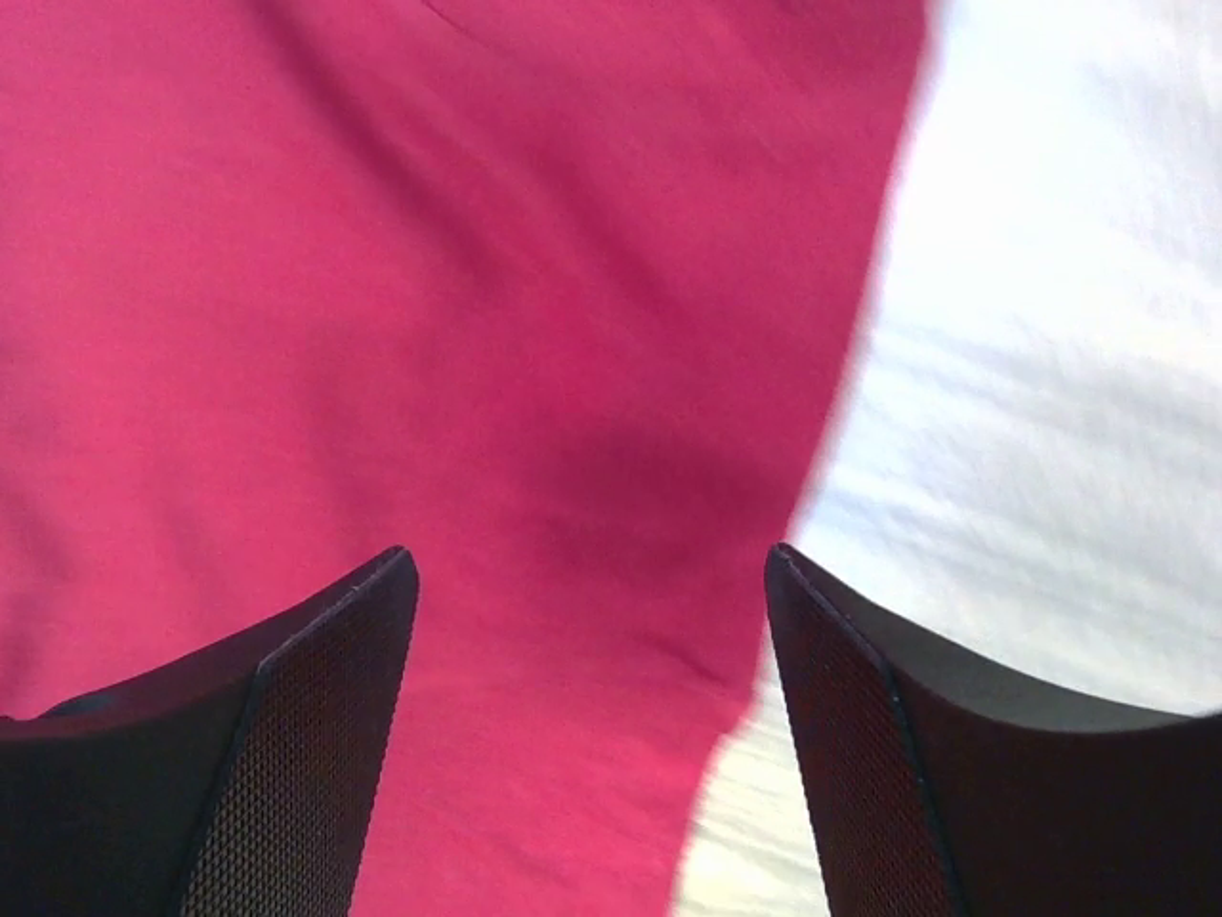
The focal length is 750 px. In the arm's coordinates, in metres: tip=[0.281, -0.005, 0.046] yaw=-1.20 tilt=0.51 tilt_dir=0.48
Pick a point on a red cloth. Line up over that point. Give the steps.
Red cloth: at (482, 285)
Going straight down, the gripper lands at: (600, 489)
Error right in the image ≈ -0.026 m
Error up in the image ≈ 0.050 m
Image right, in the arm's axes = (cos(yaw), sin(yaw)) = (cos(-1.20), sin(-1.20)) = (0.362, -0.932)
Image up, in the arm's axes = (-sin(yaw), cos(yaw)) = (0.932, 0.362)
Move = error right · image right + error up · image up = -0.026 · (0.362, -0.932) + 0.050 · (0.932, 0.362) = (0.037, 0.042) m
Target = tip + move = (0.281, -0.005) + (0.037, 0.042) = (0.318, 0.037) m
Distance to move = √(0.037² + 0.042²) = 0.056 m
Lined up already (within 0.02 m)? 0.056 ≥ 0.02, so no
